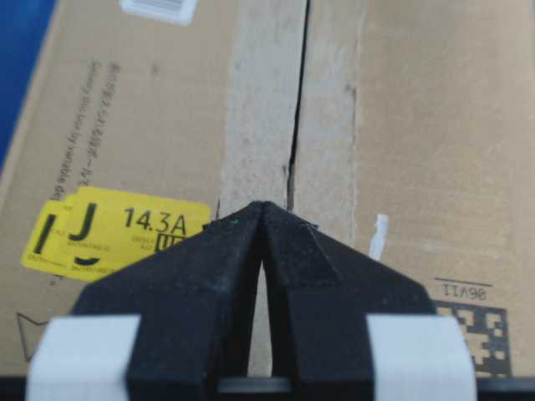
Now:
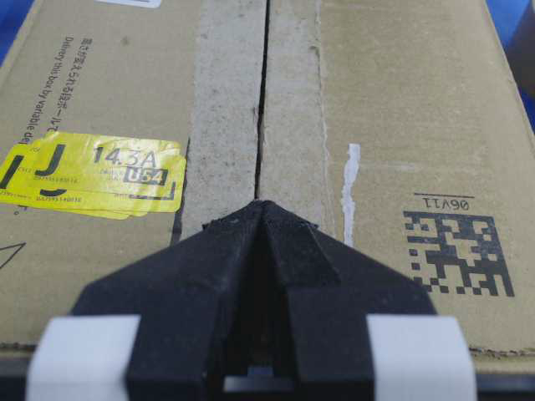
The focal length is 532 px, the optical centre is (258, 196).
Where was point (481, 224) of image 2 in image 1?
[495, 317]
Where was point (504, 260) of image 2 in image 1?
[510, 358]
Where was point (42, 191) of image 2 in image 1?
[76, 259]
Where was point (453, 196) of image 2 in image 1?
[472, 283]
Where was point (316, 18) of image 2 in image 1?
[355, 59]
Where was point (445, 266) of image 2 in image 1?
hidden
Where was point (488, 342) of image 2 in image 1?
out of view
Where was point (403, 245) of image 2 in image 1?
hidden
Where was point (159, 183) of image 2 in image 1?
hidden
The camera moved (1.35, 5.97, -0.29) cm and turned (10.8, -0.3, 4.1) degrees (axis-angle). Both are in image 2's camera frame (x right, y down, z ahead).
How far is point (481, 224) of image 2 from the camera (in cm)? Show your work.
Match in image 1: (495, 317)
Lens distortion: small
With the camera's turn undone = (495, 317) rotated by (-10.8, 0.3, -4.1) degrees = (525, 410)
Disparity in y = 410 − 224 = 186 px
Pixels from centre = 410 − 196 = 214 px
Depth = (focal length × move down − pixels from centre × move ahead) / disparity = (532 × 5.97 − 214 × (-0.29)) / 186 = (3176.04 − (-62.06)) / 186 = 3238.1 / 186 = 17.4 cm
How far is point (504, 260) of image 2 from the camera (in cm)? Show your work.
Match in image 1: (510, 358)
Lens distortion: small
With the camera's turn undone = (510, 358) rotated by (-10.8, 0.3, -4.1) degrees = (549, 455)
Disparity in y = 455 − 260 = 195 px
Pixels from centre = 455 − 196 = 259 px
Depth = (focal length × move down − pixels from centre × move ahead) / disparity = (532 × 5.97 − 259 × (-0.29)) / 195 = (3176.04 − (-75.11)) / 195 = 3251.15 / 195 = 16.7 cm
